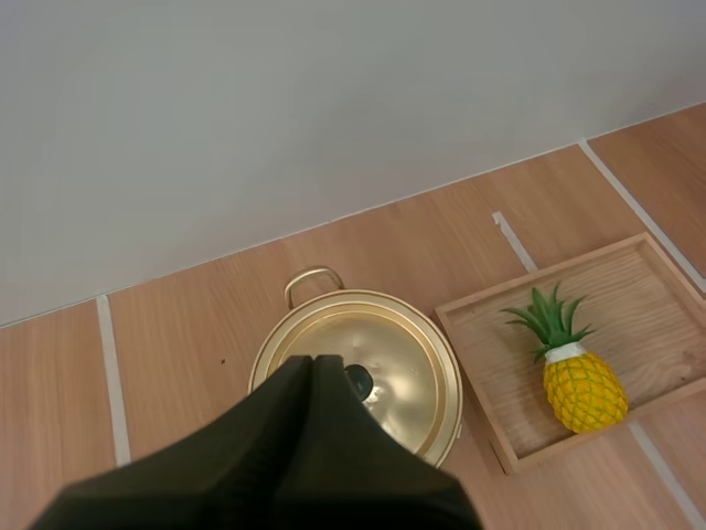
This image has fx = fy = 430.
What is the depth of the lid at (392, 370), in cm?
35.3
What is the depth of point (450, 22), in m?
0.313
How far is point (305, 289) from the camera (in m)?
0.467
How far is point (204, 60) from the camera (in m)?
0.268
